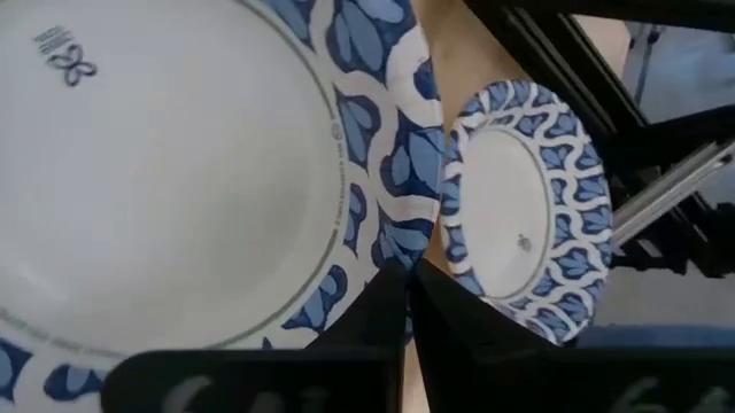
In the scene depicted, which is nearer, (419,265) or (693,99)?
(419,265)

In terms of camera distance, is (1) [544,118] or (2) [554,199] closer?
(1) [544,118]

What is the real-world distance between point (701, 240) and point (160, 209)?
1.919 ft

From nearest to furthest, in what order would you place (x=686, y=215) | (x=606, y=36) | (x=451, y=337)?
(x=451, y=337) → (x=606, y=36) → (x=686, y=215)

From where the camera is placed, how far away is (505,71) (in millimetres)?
312

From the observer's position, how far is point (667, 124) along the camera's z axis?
0.339 metres

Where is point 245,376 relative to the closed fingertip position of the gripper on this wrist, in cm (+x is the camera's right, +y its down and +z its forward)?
(-2.2, -0.3, -7.4)

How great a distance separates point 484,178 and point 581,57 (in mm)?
181

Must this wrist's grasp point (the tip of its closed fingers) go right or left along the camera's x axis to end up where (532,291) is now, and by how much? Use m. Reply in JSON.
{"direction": "right", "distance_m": 0.114}

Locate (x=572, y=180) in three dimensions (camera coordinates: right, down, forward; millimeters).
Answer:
(165, -25, 302)

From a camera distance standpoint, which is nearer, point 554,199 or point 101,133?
point 101,133

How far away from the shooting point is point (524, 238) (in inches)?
11.90

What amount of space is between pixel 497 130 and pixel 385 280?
22.2 centimetres

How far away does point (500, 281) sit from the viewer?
27.8cm

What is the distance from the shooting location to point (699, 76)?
2.805m

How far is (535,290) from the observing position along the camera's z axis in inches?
11.25

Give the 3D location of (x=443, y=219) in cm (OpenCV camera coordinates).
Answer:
(4.0, 0.5, 20.4)

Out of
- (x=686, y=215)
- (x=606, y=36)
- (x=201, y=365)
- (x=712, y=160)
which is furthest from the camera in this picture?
(x=686, y=215)

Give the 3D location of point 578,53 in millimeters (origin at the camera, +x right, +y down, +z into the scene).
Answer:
(194, -147, 345)

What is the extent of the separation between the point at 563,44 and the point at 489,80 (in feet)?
0.325

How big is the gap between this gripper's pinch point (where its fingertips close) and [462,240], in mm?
105

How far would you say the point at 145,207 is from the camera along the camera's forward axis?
0.153 m

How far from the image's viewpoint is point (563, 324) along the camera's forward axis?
0.256 metres

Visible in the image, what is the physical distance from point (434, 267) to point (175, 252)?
0.385 feet

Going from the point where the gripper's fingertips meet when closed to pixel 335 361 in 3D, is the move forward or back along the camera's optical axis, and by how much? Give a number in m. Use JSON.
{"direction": "back", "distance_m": 0.075}

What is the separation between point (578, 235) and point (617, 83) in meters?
0.185

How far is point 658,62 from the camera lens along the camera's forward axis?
7.980ft
